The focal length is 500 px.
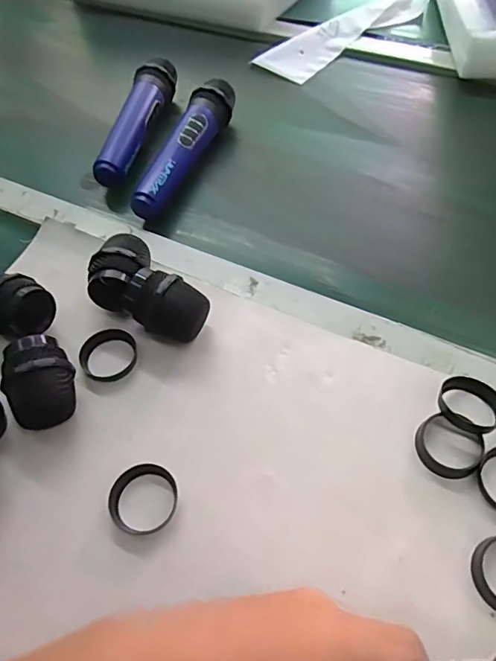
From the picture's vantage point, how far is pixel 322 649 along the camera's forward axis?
19.2 cm

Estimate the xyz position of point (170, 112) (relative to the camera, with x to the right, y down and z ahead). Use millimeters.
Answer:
(-91, -257, 589)

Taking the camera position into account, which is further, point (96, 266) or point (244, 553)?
point (96, 266)

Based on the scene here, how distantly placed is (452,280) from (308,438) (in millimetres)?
367

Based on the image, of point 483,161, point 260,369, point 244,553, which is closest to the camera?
point 244,553

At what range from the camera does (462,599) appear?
29.1 cm

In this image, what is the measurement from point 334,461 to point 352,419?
0.115 feet

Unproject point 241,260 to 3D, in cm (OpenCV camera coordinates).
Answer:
(-0.6, -6.5, 46.8)

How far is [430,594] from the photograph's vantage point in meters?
0.294

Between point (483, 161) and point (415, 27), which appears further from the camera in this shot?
point (415, 27)

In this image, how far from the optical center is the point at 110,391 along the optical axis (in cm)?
38.2

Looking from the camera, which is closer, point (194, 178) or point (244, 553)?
point (244, 553)

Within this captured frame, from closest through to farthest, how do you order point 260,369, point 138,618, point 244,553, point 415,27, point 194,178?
point 138,618 < point 244,553 < point 260,369 < point 194,178 < point 415,27

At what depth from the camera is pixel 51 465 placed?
35.4 cm

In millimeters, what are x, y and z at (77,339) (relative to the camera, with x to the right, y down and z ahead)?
(-137, 7, 402)

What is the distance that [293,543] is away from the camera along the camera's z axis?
303 mm

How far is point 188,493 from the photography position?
33.3cm

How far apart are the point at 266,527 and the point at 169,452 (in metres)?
0.086

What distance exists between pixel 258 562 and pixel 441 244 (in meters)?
0.457

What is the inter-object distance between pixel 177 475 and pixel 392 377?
171mm

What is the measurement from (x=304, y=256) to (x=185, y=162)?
0.165 meters

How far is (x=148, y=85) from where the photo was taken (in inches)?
22.96

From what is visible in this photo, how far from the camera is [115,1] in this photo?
33.18 inches
